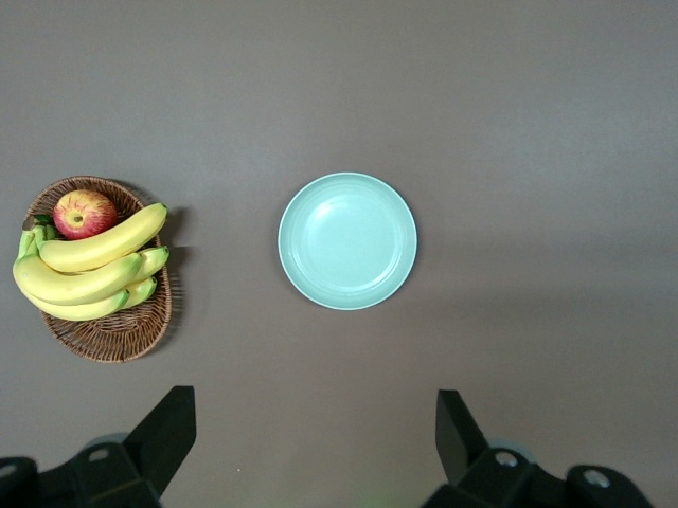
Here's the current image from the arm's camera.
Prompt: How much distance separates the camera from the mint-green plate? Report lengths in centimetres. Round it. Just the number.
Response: 61

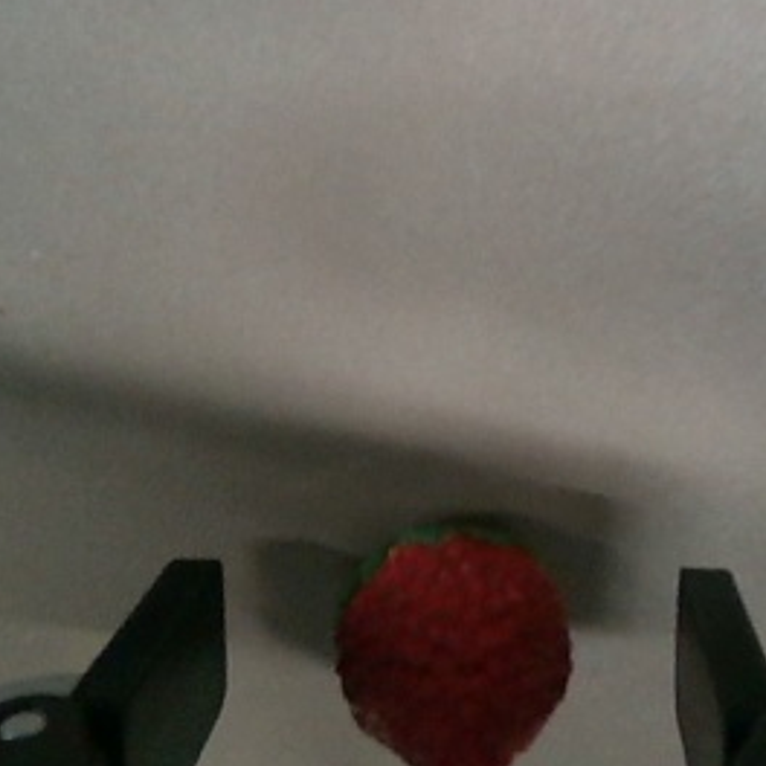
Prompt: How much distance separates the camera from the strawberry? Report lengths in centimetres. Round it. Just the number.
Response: 14

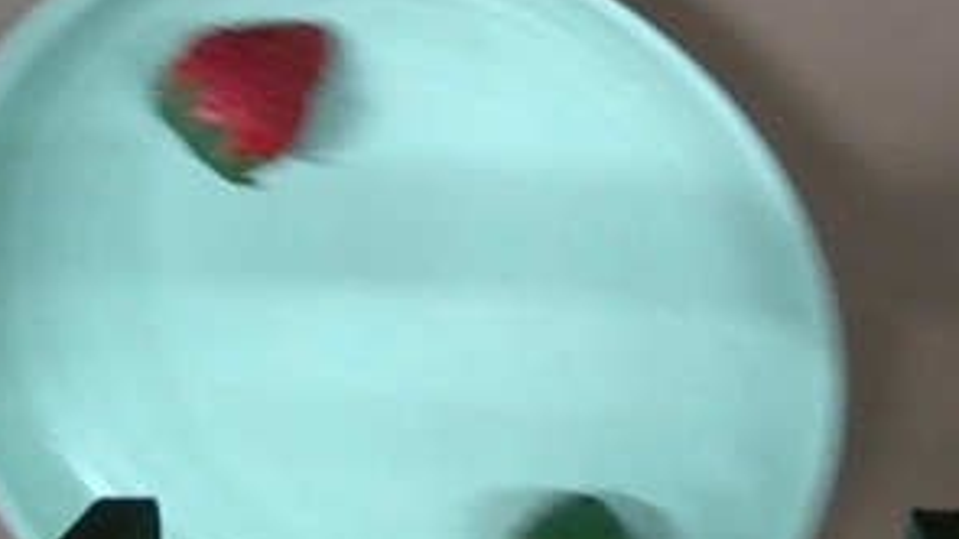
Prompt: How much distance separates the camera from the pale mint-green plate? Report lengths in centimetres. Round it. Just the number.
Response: 28

